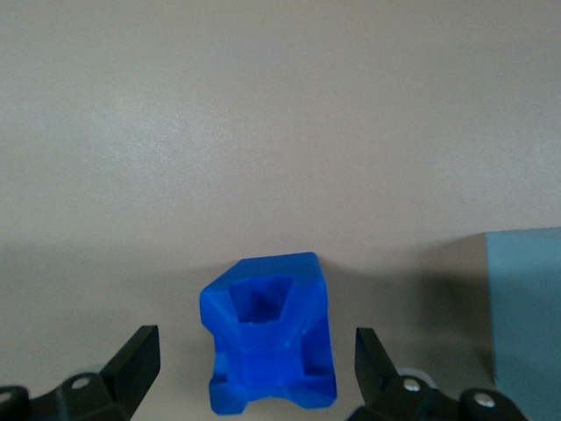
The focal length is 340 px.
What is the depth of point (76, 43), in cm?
20.3
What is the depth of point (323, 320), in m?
0.121
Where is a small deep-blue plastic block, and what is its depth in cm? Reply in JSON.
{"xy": [267, 343], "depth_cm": 10.9}
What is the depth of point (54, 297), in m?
0.200
